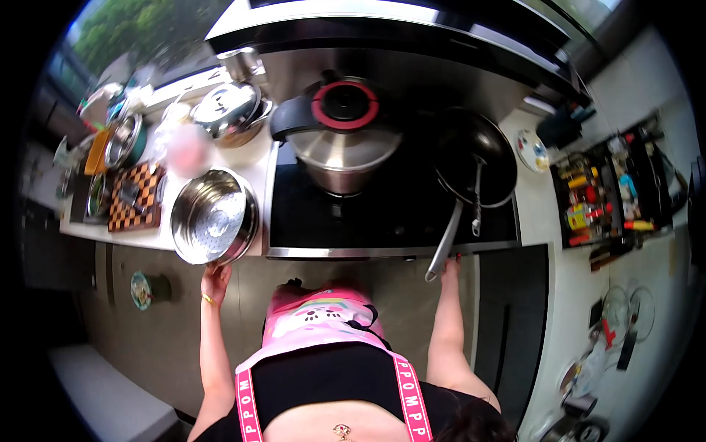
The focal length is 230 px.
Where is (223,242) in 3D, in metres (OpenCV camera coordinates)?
(-0.349, 0.073, 0.489)

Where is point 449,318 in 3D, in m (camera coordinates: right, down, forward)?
(0.197, 0.236, 0.445)

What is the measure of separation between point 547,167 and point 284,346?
1.066m

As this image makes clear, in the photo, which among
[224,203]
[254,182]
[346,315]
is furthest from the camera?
[254,182]

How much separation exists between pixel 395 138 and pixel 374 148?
55 millimetres

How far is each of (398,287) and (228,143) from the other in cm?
105.1

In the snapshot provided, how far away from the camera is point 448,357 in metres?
0.299

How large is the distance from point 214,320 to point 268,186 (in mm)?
411

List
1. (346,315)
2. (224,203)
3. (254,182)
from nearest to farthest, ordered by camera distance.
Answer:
(346,315) < (224,203) < (254,182)

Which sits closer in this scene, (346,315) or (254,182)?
(346,315)

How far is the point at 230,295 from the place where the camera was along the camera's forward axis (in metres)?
1.164

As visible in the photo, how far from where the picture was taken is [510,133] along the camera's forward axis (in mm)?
743

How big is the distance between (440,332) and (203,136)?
0.837 m

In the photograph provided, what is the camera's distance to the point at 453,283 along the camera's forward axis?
1.767ft

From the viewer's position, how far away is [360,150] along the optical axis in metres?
0.467

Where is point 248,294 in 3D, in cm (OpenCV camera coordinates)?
(-68.4, 48.4, 117.1)

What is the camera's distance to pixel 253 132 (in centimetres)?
62.1

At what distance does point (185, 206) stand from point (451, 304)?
72.6cm

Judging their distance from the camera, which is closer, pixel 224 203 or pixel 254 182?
pixel 224 203

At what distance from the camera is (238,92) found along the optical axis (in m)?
0.555

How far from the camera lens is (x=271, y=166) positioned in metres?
0.651

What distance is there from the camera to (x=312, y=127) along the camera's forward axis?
1.327 ft
